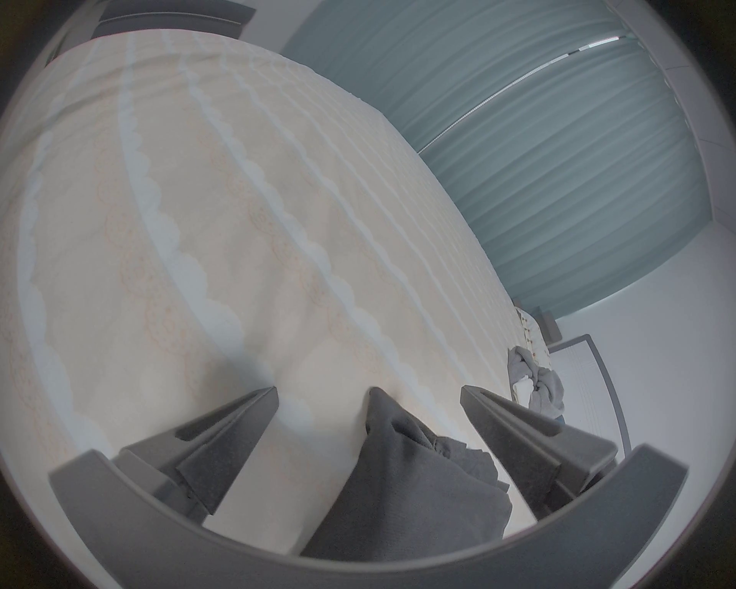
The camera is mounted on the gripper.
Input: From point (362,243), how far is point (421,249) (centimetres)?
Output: 12.9 centimetres.
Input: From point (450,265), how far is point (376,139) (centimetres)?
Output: 37.1 centimetres.
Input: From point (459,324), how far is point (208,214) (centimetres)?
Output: 29.9 centimetres.
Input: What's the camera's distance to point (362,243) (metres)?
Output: 0.180 metres.
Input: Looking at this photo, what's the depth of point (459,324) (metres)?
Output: 0.268 metres.
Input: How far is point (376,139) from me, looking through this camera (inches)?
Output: 16.7 inches.
